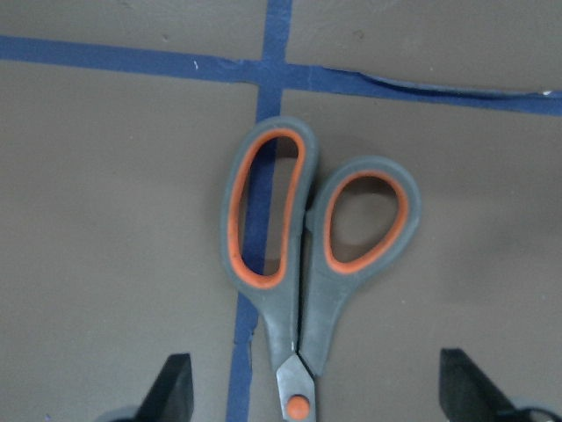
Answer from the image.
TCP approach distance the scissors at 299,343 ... 1.1 cm
